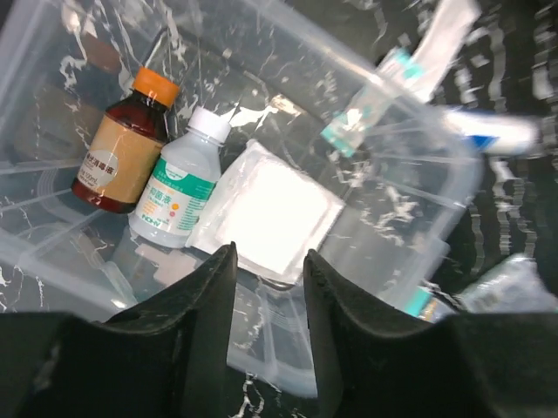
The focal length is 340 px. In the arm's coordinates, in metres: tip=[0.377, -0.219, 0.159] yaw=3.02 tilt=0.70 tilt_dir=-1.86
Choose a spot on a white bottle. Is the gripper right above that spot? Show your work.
White bottle: at (187, 173)
Where the gripper would land: (251, 210)
Offset right in the picture ~ -0.045 m
Offset up in the picture ~ 0.029 m
Picture right, in the arm's axes = (cos(yaw), sin(yaw)) = (cos(3.02), sin(3.02)) = (-0.993, 0.121)
Picture up, in the arm's axes = (-sin(yaw), cos(yaw)) = (-0.121, -0.993)
Move = offset right * picture right + offset up * picture up = -0.045 * (-0.993, 0.121) + 0.029 * (-0.121, -0.993) = (0.041, -0.034) m
New position = tip + move = (0.377, -0.219) + (0.041, -0.034) = (0.418, -0.253) m
Length of the move = sqrt(0.041**2 + (-0.034)**2) = 0.053 m
Lined up (within 0.02 m)? 0.053 >= 0.02, so no
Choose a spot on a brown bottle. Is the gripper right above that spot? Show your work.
Brown bottle: at (111, 178)
Where the gripper would land: (251, 210)
Offset right in the picture ~ -0.095 m
Offset up in the picture ~ 0.026 m
Picture right, in the arm's axes = (cos(yaw), sin(yaw)) = (cos(3.02), sin(3.02)) = (-0.993, 0.121)
Picture up, in the arm's axes = (-sin(yaw), cos(yaw)) = (-0.121, -0.993)
Move = offset right * picture right + offset up * picture up = -0.095 * (-0.993, 0.121) + 0.026 * (-0.121, -0.993) = (0.091, -0.037) m
New position = tip + move = (0.377, -0.219) + (0.091, -0.037) = (0.468, -0.256) m
Length of the move = sqrt(0.091**2 + (-0.037)**2) = 0.098 m
Lined up (within 0.02 m)? 0.098 >= 0.02, so no
